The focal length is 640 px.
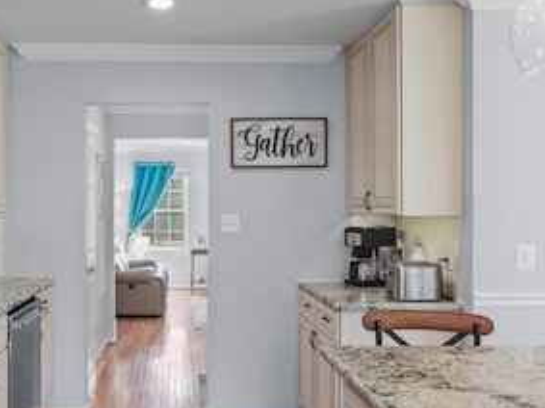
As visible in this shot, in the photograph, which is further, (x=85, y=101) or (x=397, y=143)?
(x=85, y=101)

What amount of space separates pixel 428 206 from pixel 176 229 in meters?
7.38

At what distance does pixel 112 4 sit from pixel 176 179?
7.18 m

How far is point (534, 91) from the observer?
10.6 feet

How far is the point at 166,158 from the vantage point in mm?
10177

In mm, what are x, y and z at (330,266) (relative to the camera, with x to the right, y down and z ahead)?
(351, 402, 4211)

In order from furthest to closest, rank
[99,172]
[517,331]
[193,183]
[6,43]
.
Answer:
[193,183]
[99,172]
[6,43]
[517,331]

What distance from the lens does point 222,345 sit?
4.10 meters

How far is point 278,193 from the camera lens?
13.7 ft

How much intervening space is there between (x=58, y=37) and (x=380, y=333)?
8.50ft

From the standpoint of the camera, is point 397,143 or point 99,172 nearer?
point 397,143

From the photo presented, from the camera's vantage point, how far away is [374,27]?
372cm

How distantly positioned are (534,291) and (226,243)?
1.76 meters

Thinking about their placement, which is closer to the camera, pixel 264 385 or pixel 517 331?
pixel 517 331

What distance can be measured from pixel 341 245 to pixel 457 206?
1.04 meters

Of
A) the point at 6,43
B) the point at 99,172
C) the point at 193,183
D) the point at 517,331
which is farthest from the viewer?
the point at 193,183

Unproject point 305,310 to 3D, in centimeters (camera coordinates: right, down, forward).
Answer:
(18, 65, 399)

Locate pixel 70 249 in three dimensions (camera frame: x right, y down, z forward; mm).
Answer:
(-1295, 289, 3972)

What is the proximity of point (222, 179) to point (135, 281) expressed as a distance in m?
4.04

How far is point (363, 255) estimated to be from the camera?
4088 mm

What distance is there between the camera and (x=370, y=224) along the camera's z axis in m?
4.29

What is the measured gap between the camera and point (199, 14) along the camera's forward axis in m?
3.37

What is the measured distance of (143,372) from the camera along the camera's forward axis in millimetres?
5173
